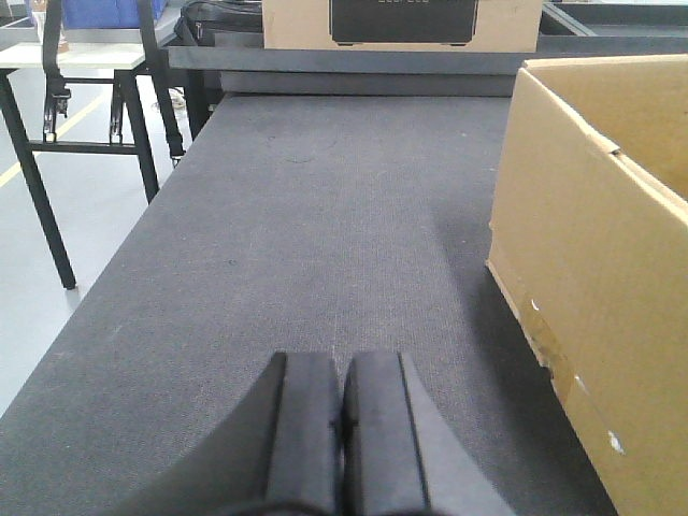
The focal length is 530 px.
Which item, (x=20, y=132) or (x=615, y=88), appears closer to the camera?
(x=615, y=88)

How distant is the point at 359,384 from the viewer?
9.0 centimetres

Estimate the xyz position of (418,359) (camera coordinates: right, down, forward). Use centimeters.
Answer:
(7.1, 10.3, 43.5)

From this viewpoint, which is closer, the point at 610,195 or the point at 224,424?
the point at 224,424

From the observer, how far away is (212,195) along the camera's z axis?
2.251 ft

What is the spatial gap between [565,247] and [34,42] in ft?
5.283

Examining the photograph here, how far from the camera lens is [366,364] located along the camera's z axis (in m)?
0.096

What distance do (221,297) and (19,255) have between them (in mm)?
1764

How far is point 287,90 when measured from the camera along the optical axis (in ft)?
3.327

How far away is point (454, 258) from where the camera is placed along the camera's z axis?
0.557 meters

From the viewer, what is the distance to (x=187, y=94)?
108.7 centimetres

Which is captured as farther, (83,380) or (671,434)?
(83,380)

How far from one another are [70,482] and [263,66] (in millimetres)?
793

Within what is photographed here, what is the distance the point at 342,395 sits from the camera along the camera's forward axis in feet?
0.298

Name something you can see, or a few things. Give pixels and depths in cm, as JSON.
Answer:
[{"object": "carton", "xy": [602, 259], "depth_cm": 31.8}, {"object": "black-legged table", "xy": [102, 57], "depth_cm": 139.8}]

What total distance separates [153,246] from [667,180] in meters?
0.524

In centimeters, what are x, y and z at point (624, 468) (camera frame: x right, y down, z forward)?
(17.0, 13.7, 31.2)

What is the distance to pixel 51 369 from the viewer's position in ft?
1.424
